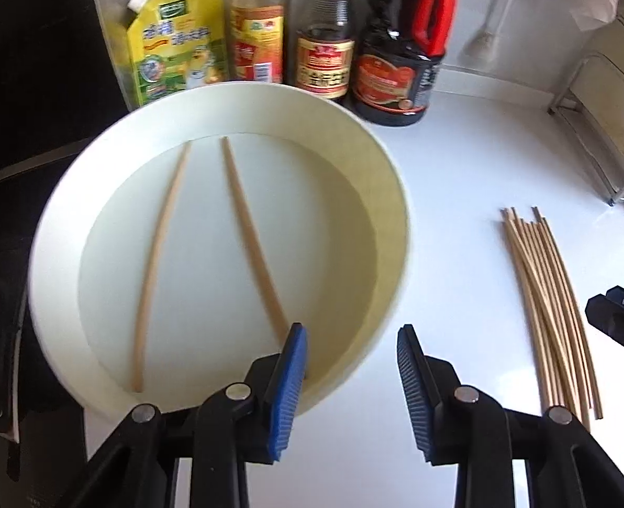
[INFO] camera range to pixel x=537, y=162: 34.8 cm
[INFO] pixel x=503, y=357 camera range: 22.8 cm
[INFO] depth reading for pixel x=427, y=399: 7.5 cm
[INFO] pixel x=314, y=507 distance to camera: 17.6 cm
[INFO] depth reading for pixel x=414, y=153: 33.7 cm
